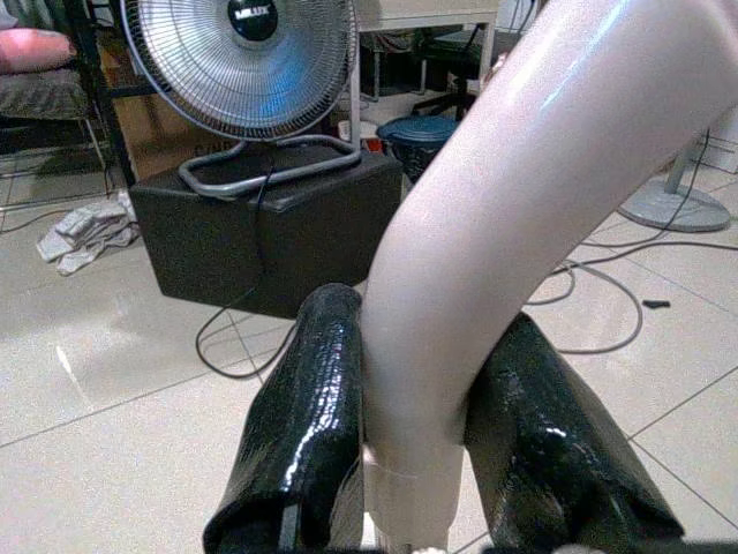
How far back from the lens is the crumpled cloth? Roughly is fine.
I'd estimate 120 centimetres.
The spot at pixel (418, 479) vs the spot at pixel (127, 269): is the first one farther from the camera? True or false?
False
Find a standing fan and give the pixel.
(239, 58)
